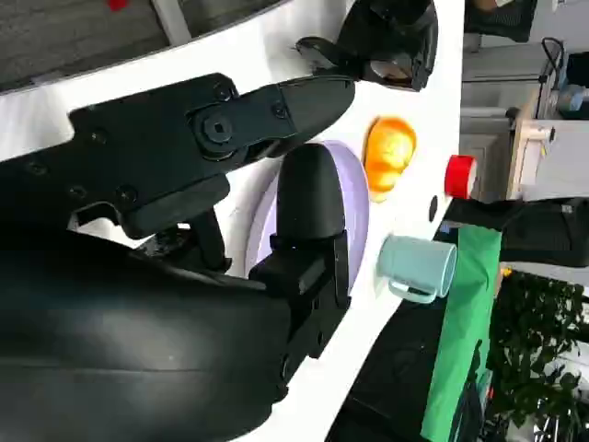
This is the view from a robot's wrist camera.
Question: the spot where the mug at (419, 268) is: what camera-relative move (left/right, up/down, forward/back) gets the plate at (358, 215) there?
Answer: Right: 4.1in, down: 2.8in and forward: 4.1in.

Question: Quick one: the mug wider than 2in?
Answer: Yes.

